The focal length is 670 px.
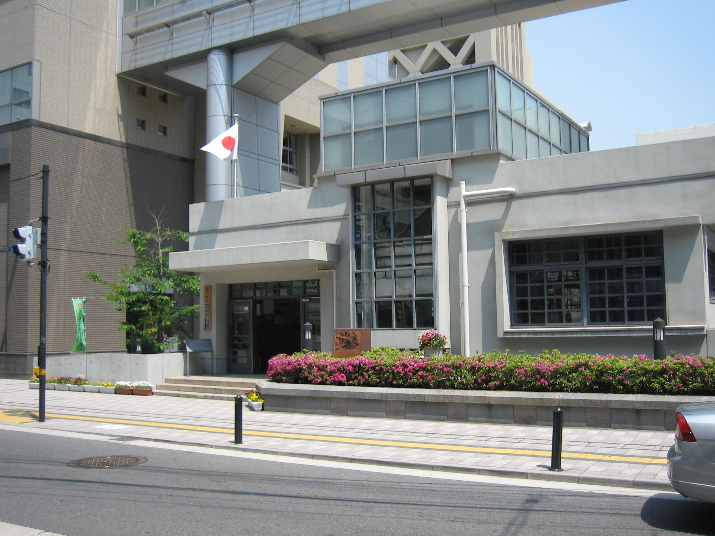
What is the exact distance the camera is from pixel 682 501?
7893 millimetres

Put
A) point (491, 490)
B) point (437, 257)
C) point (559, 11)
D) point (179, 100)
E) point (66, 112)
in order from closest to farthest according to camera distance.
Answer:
point (491, 490) < point (437, 257) < point (559, 11) < point (66, 112) < point (179, 100)

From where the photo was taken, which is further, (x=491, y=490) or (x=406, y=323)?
(x=406, y=323)

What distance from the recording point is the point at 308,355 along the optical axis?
16738 mm

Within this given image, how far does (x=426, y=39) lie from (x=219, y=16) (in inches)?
309

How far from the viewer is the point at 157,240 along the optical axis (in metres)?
24.6

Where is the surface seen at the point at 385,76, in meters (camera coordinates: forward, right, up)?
(43.60, 1.82, 12.51)

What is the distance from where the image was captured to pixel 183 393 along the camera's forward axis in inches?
762

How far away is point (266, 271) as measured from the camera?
21.5 meters

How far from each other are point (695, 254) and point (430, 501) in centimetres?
1000

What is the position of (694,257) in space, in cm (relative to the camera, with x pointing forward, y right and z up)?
(1489, 749, 24)

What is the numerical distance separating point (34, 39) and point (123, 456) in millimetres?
21658

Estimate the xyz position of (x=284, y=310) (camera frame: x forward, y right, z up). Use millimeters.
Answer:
(22405, -2441, -1437)

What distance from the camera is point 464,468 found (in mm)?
9620

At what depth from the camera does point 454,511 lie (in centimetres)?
759

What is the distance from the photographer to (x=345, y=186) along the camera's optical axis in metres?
19.0

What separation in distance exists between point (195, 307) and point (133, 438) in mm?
10130

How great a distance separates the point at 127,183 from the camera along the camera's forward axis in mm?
29706

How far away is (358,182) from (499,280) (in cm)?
473

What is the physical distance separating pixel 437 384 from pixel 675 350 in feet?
18.1

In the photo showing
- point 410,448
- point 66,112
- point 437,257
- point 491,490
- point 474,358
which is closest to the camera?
point 491,490

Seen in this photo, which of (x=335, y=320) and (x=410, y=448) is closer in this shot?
(x=410, y=448)

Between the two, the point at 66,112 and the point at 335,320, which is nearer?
the point at 335,320
